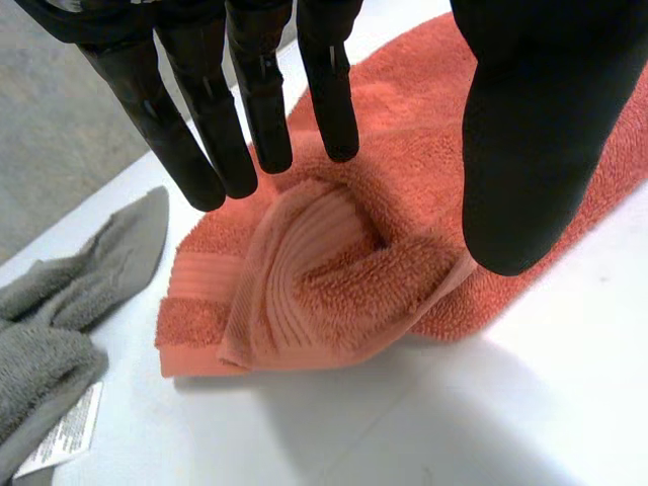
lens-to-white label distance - 226 mm
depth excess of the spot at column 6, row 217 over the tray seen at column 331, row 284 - not in the image
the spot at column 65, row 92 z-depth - 500 mm
